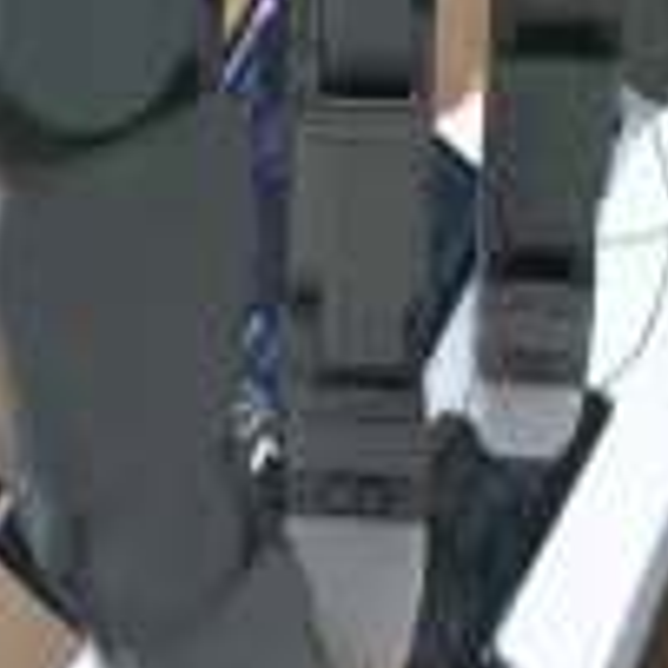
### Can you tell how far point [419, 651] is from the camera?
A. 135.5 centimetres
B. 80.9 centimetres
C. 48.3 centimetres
B. 80.9 centimetres

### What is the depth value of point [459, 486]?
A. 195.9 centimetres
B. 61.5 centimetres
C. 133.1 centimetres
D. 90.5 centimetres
D. 90.5 centimetres

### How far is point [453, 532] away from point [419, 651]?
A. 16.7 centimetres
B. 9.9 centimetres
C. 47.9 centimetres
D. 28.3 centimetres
B. 9.9 centimetres

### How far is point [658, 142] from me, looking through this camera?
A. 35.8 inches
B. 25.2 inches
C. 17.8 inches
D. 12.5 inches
A. 35.8 inches

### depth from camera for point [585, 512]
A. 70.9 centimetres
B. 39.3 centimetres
A. 70.9 centimetres

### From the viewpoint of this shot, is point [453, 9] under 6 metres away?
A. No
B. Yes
B. Yes

